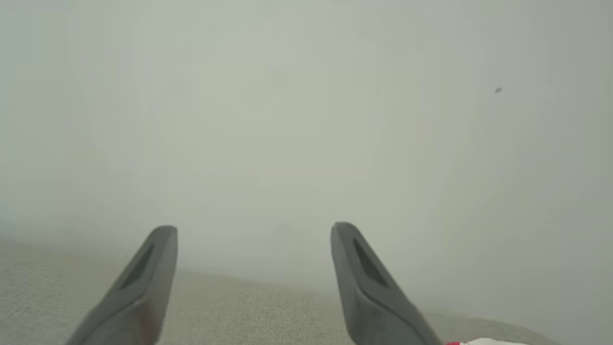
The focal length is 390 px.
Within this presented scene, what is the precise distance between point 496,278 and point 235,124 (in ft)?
1.266

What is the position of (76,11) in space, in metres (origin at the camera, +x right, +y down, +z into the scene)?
(-0.261, -0.183, 0.434)

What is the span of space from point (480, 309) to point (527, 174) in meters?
0.189

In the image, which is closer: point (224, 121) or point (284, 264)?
point (224, 121)

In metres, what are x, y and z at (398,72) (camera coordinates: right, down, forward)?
(0.098, -0.107, 0.444)

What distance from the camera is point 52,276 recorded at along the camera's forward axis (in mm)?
317

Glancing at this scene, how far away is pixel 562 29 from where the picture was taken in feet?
1.410

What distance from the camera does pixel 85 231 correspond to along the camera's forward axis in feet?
1.674

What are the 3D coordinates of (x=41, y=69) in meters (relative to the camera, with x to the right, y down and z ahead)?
(-0.321, -0.126, 0.452)

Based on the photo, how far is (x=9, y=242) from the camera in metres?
0.358

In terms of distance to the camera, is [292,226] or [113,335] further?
[292,226]

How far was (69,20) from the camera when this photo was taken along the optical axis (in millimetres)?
436

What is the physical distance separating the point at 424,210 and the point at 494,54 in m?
0.182

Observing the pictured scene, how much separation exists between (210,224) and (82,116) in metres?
0.208

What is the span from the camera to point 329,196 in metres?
0.483

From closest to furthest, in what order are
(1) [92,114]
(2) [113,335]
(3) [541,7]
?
(2) [113,335], (3) [541,7], (1) [92,114]

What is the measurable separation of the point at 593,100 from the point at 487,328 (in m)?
0.268

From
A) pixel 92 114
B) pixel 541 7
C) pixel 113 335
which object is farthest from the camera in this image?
pixel 92 114

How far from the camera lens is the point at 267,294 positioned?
362 mm

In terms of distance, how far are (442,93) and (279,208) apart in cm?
22.7

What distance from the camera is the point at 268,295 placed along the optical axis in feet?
1.180

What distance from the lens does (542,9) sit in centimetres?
42.5
